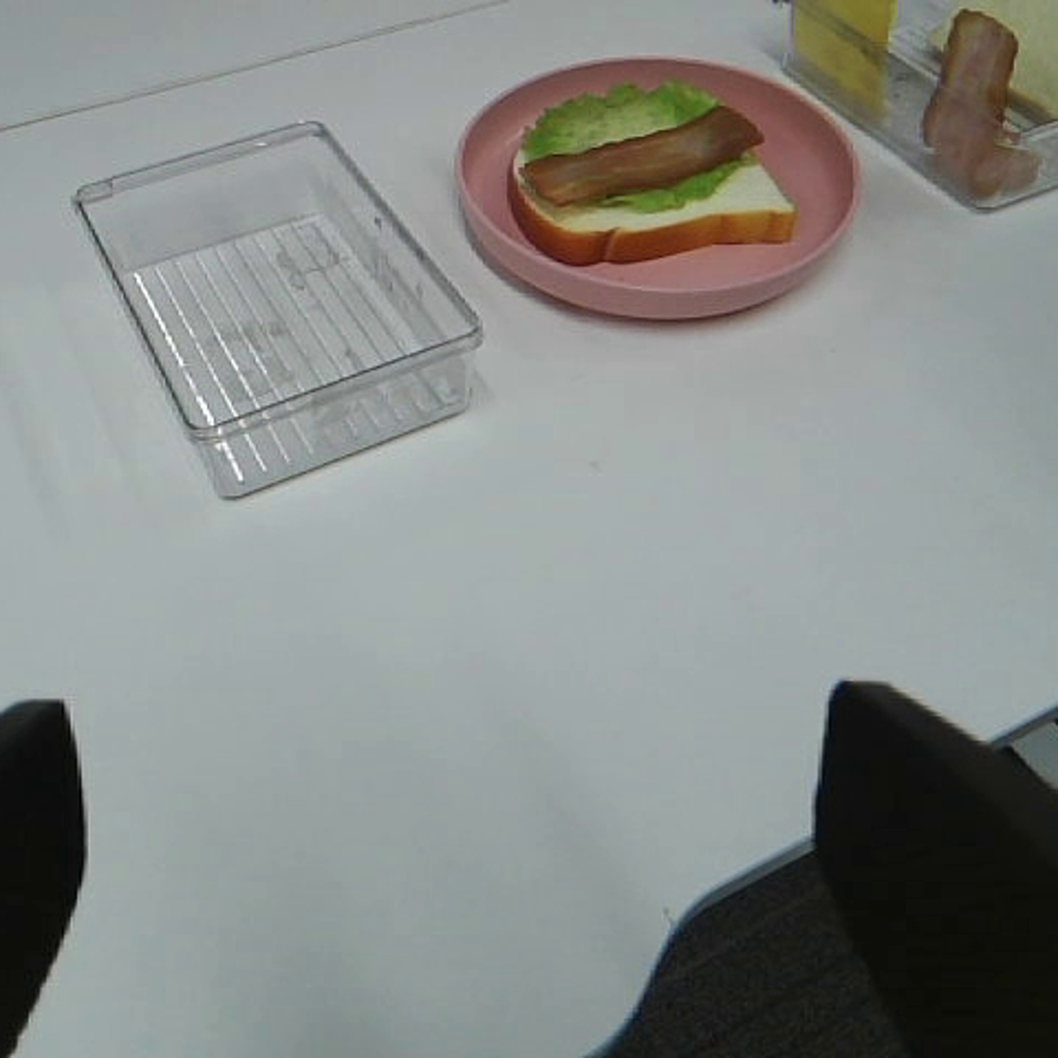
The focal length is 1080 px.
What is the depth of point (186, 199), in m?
0.561
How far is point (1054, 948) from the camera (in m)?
0.080
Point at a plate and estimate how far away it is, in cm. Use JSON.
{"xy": [715, 281], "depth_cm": 54.9}
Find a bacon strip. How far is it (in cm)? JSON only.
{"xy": [655, 159], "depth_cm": 56.9}
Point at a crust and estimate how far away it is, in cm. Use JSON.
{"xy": [759, 225], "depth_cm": 56.1}
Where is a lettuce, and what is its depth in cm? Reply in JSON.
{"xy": [583, 122], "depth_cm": 60.1}
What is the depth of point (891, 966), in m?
0.106
